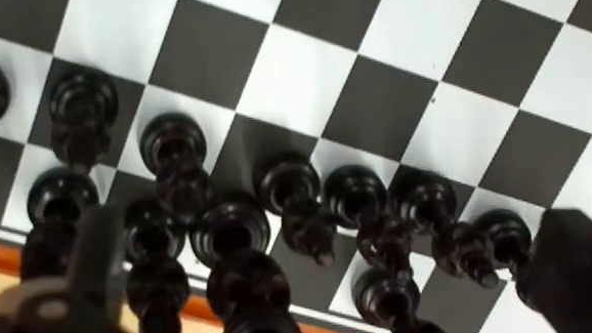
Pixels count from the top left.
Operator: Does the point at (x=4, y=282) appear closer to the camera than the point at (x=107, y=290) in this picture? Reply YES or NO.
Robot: NO
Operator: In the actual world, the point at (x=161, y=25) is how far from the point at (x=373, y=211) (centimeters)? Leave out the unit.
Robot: 12.2
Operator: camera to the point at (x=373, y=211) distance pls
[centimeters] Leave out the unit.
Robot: 33.6
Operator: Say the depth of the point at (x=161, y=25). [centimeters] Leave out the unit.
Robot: 29.5
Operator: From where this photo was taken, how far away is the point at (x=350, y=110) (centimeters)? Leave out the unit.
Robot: 32.9
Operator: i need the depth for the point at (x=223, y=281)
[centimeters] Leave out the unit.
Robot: 27.2
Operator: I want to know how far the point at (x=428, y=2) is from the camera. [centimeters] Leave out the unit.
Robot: 31.7
